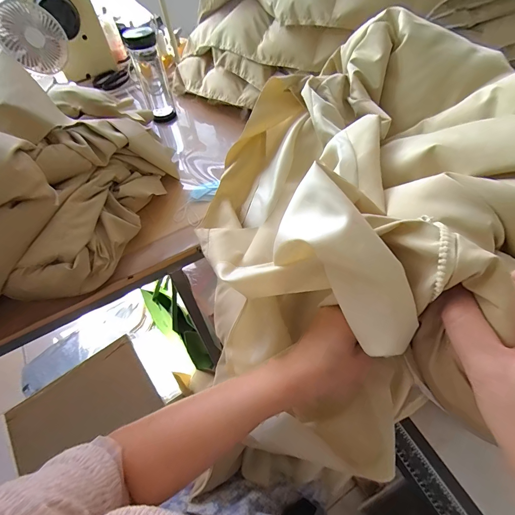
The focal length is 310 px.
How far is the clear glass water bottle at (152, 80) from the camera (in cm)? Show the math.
Edge pixels: (134, 26), (169, 122)
Physical span ≈ 23.5 cm
Span in pixels = √((169 - 134)² + (122 - 26)²) = 102 px
Depth = focal length × physical span / span in pixels = 310 × 23.5 / 102 = 71.4 cm
